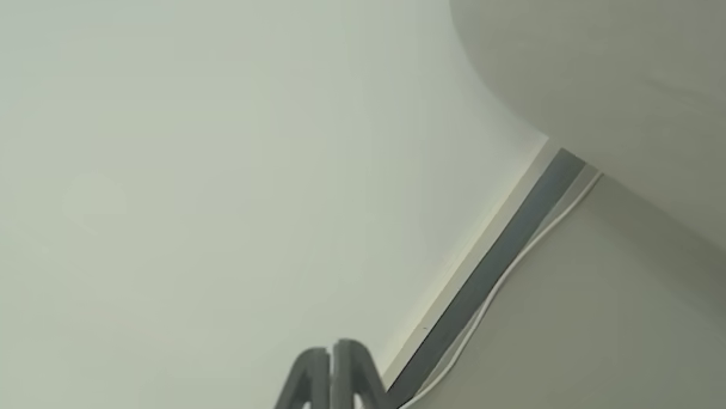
Q: 1 m: is pixel (129, 376) farther than that from the camera?
A: no
Q: Depth to pixel (351, 177), please. (in metres)
A: about 0.722 m
Q: Based on this photo, what's the distance between pixel (705, 182) and pixel (451, 389) (metres)?
A: about 0.627 m
